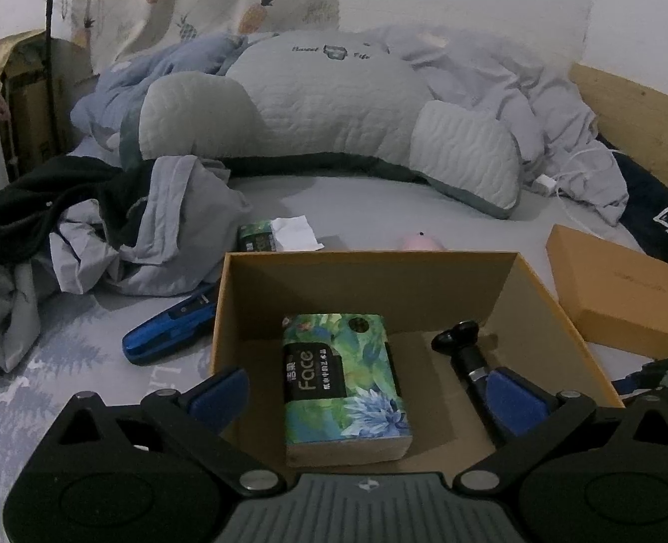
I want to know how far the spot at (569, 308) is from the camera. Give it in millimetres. Roughly 409 mm from the viewpoint.
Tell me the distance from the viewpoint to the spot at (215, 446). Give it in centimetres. 7.1 cm or so.
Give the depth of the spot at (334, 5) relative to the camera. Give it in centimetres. Estimated at 105.3 cm.
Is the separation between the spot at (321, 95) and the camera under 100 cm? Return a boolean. True
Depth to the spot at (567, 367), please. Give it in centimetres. Close to 26.1 cm.
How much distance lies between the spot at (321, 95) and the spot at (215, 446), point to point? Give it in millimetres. approx 639 mm
